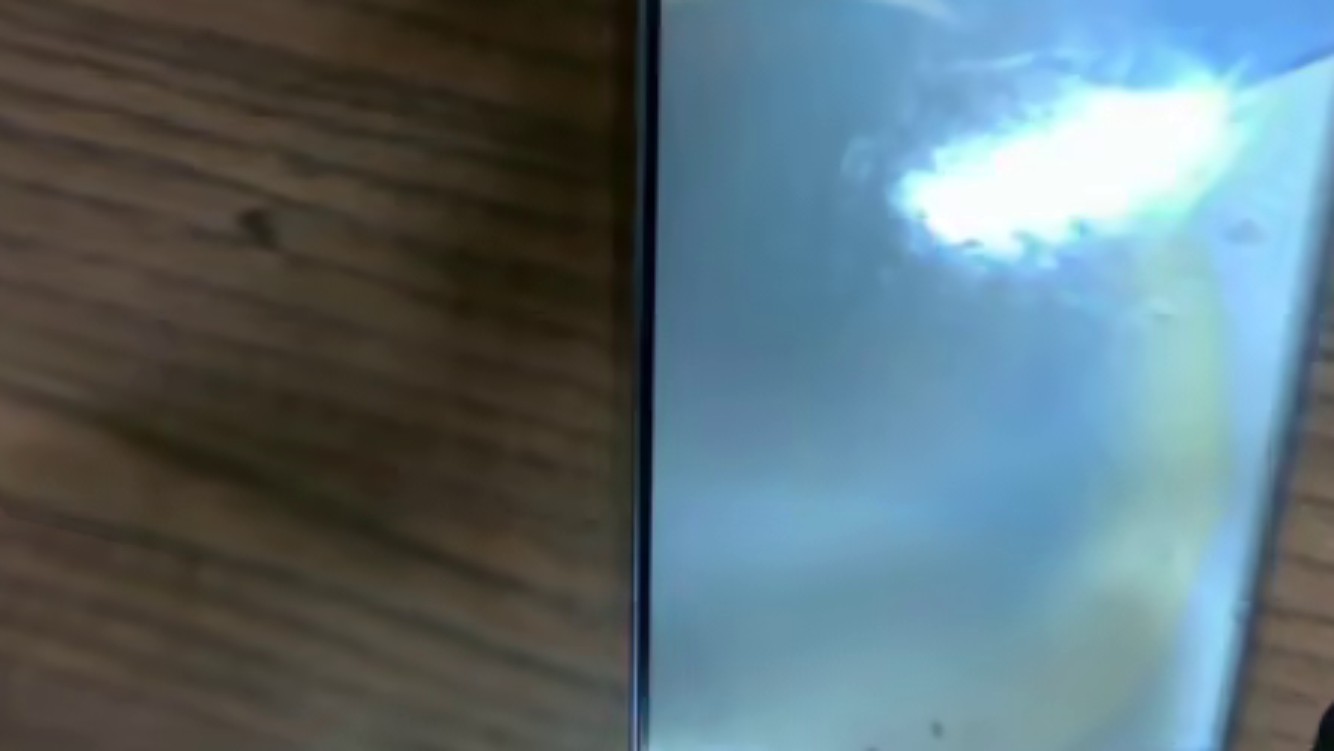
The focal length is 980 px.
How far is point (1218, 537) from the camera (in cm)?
12.4
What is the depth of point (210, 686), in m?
0.121
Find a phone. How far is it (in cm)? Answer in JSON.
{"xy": [994, 136], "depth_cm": 10.7}
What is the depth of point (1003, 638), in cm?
12.4
